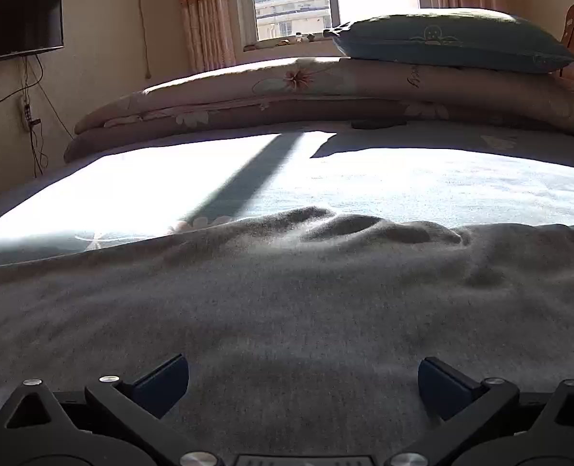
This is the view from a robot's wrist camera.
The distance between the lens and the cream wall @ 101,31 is 1875 millimetres.
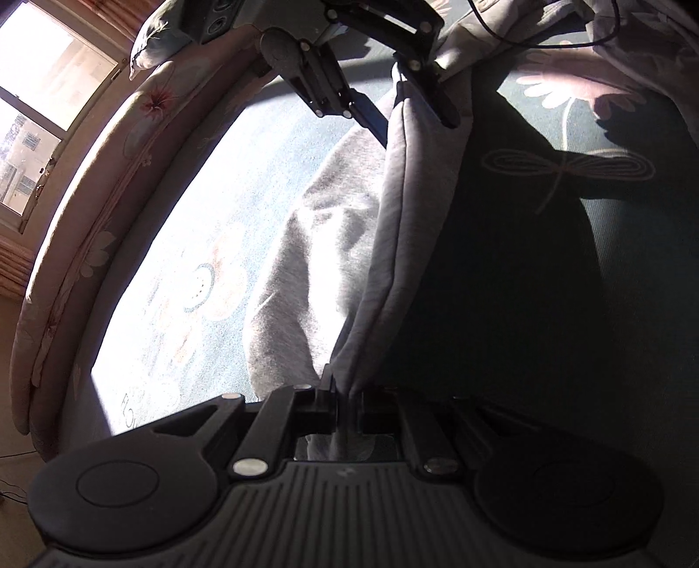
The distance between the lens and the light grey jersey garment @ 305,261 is 202 millimetres.
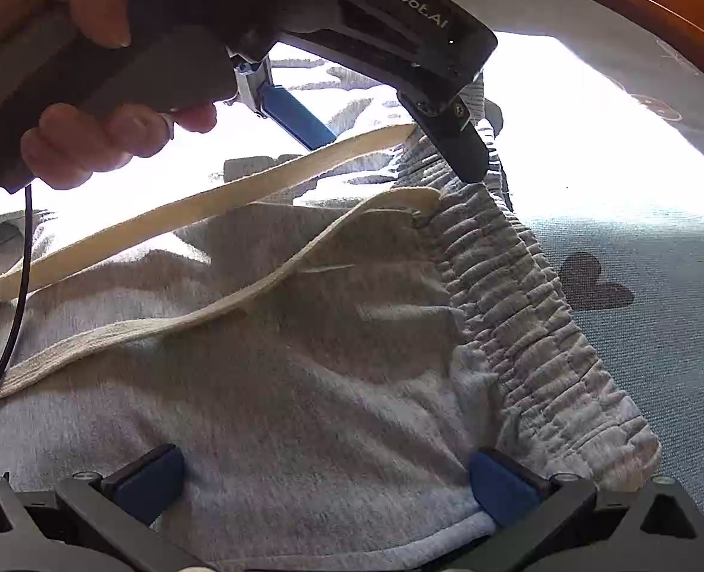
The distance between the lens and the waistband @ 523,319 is 149 millimetres.
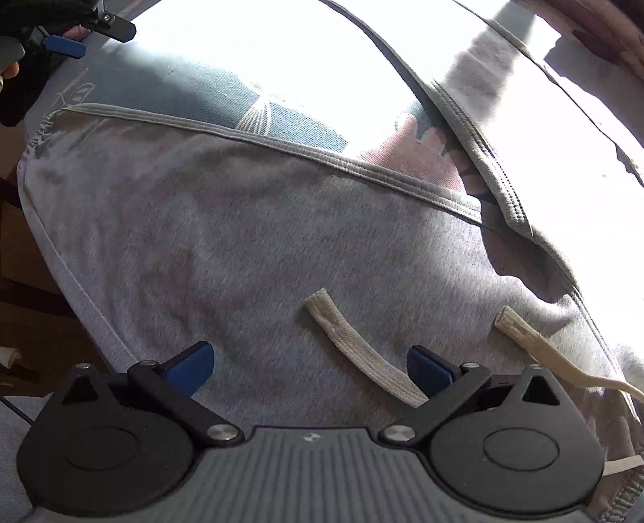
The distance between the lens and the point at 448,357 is 189 millimetres.
